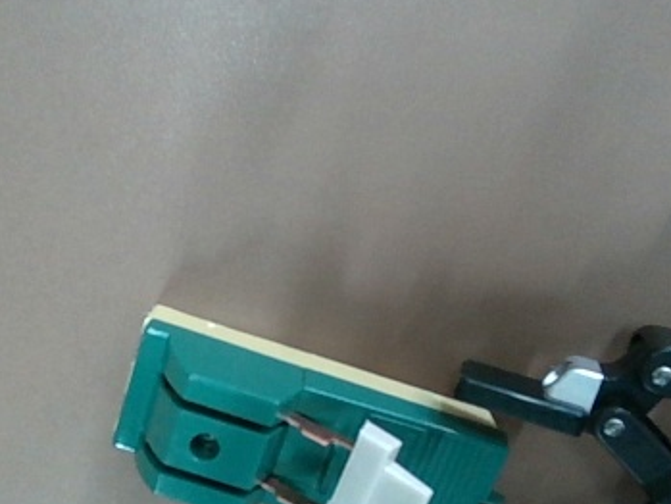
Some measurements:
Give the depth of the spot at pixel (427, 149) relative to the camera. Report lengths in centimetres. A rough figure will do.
Approx. 24cm
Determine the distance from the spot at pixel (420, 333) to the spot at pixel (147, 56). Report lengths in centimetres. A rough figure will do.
Approx. 12cm
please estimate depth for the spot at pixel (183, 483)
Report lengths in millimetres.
Approx. 208mm
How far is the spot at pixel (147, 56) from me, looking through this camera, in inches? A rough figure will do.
Approx. 9in
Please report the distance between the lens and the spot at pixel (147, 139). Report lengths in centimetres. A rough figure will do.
Approx. 24cm
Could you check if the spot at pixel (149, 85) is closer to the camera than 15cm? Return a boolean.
False
